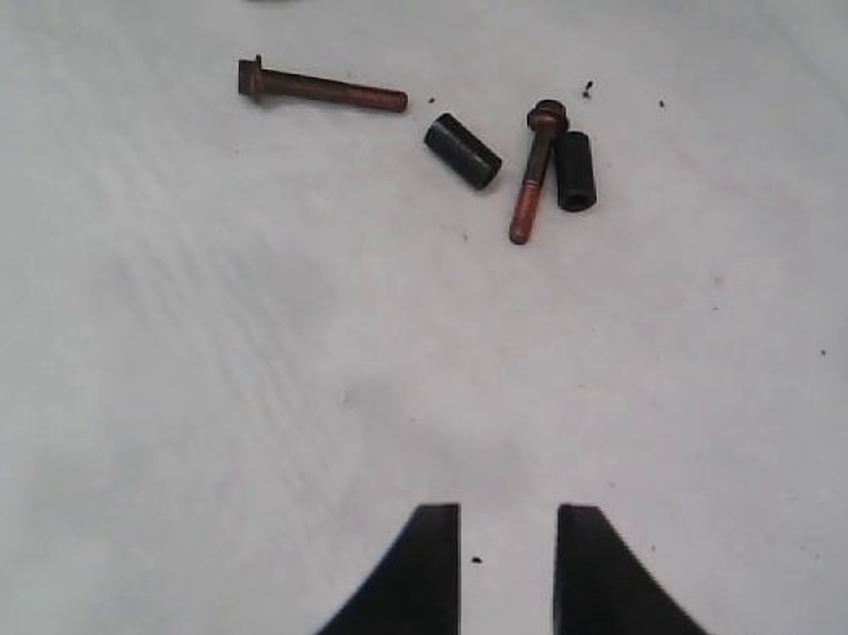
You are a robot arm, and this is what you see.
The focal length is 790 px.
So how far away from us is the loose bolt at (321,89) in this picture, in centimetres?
~36.6 cm.
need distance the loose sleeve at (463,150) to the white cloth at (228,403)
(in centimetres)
~15.3 cm.
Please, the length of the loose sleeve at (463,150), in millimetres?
~37 mm.
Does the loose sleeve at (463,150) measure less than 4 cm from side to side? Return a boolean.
True
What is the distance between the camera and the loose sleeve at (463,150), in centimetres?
~36.4 cm.
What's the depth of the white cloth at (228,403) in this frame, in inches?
~12.2 in.
